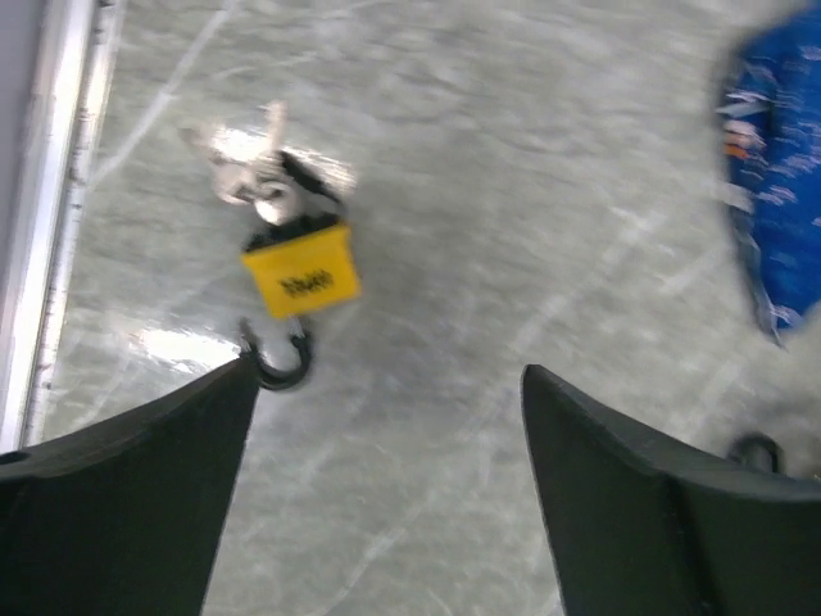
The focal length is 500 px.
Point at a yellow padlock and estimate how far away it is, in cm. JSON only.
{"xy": [303, 275], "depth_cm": 22.5}
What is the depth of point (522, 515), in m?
0.316
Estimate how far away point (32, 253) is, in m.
0.223
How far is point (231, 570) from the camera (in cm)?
28.1
